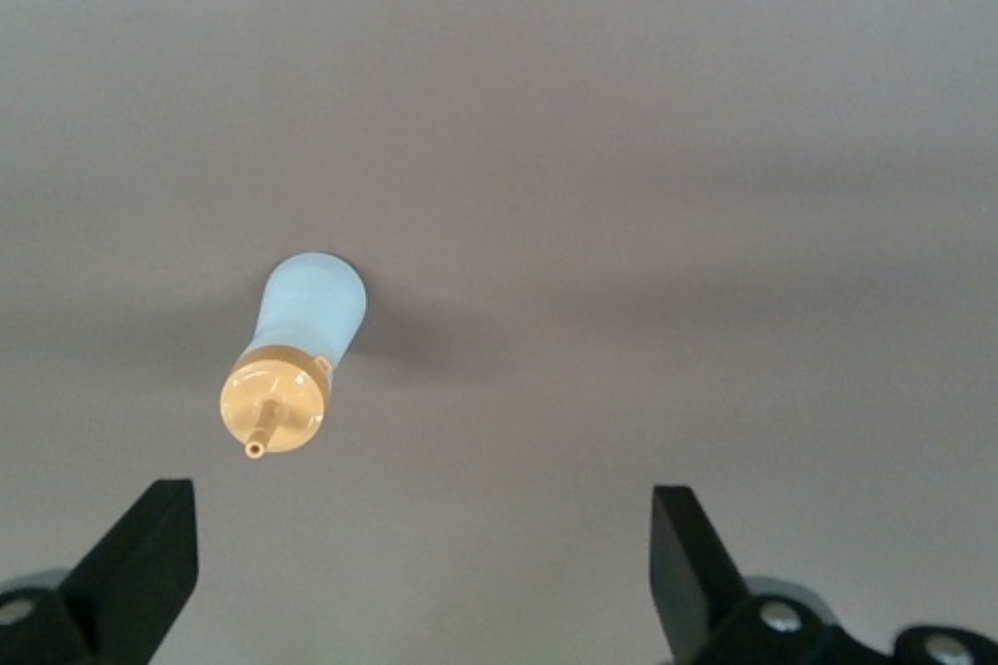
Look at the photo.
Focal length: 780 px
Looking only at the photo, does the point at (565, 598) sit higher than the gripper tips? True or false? False
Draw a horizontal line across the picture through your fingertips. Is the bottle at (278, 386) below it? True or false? False
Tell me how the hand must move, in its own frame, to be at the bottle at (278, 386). Left: 89 mm, down: 51 mm, forward: 222 mm
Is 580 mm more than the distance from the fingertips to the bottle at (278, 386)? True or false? True
